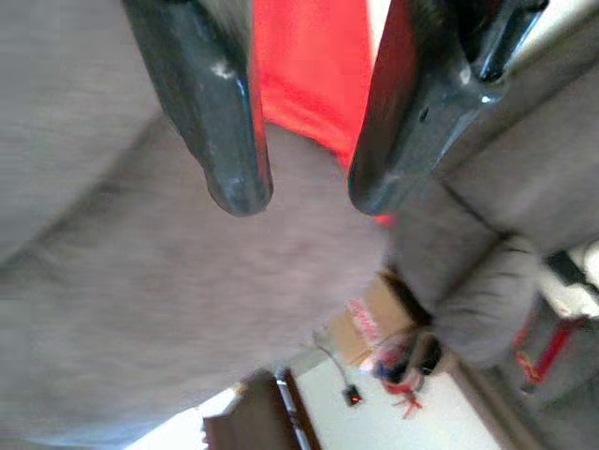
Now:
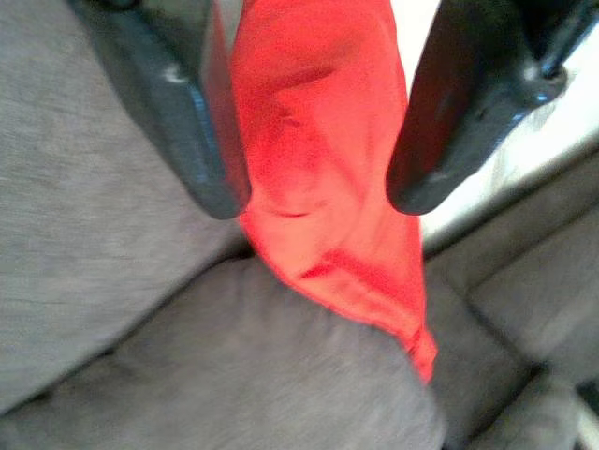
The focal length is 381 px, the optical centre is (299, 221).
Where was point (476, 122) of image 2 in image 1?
on the gripper
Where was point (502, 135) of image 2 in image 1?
on the gripper
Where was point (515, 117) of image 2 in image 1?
on the gripper
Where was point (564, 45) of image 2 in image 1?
on the gripper
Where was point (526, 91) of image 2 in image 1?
on the gripper
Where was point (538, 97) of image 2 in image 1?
on the gripper
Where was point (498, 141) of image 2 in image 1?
on the gripper
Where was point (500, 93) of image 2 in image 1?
on the gripper
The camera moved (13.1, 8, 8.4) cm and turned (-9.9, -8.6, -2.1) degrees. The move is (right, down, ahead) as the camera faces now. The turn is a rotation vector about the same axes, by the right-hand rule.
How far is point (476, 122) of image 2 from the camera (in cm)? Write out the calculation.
Same point in image 1: it moves with the camera, so can't triangulate
Depth by eye ≈ 6.4 cm
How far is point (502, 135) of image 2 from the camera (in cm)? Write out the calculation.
Same point in image 1: it moves with the camera, so can't triangulate
Depth by eye ≈ 6.6 cm
